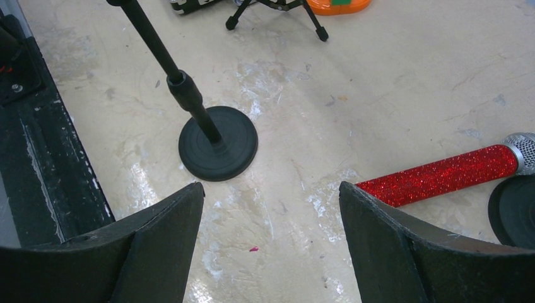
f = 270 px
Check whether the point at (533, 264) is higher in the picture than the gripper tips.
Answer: no
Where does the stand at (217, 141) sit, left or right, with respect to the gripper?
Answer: left
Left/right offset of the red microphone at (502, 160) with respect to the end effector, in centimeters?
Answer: 26.2 right
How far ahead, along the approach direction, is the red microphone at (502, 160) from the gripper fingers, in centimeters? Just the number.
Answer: 12.3
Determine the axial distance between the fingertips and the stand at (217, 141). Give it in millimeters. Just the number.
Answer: 185
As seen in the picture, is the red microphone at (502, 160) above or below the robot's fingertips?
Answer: above
